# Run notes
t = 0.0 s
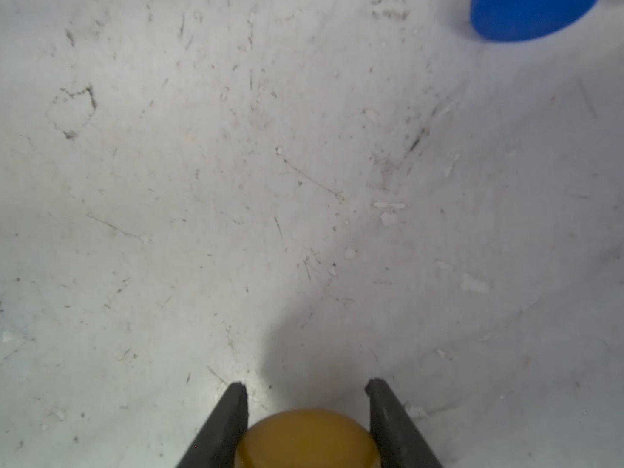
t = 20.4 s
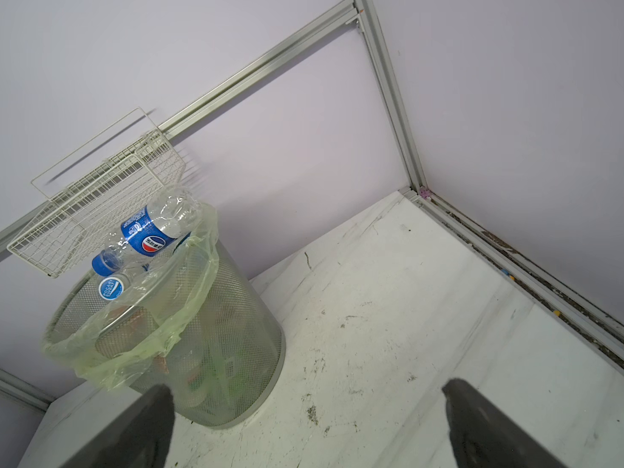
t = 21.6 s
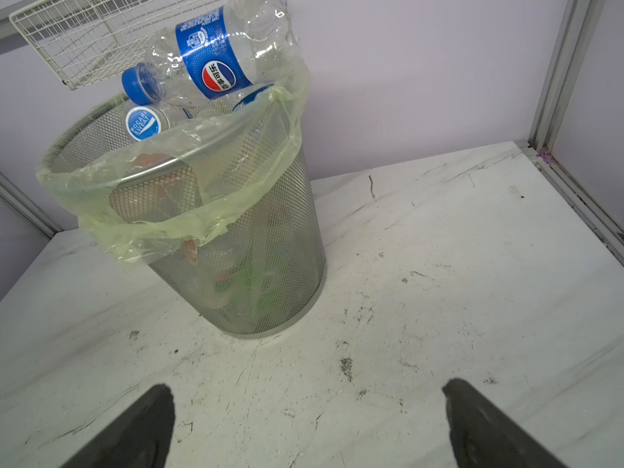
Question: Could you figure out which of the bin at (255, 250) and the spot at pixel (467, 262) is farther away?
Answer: The spot at pixel (467, 262).

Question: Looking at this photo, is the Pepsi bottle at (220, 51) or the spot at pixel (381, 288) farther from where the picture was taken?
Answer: The spot at pixel (381, 288).

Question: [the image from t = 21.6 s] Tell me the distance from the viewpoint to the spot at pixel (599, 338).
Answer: 318 millimetres.

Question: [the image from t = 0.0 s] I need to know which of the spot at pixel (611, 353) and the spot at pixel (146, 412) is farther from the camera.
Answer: The spot at pixel (146, 412).

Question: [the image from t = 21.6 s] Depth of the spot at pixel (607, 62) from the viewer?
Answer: 422 millimetres.

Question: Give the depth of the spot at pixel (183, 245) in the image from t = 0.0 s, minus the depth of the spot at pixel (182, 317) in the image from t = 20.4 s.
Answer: -228 millimetres.

